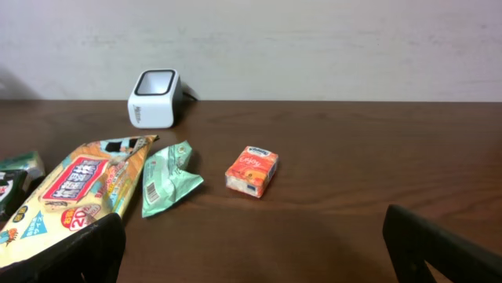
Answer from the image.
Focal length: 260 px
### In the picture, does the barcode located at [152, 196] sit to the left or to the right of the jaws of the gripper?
left

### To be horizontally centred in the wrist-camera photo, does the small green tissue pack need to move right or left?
right

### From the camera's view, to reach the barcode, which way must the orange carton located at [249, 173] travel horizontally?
left

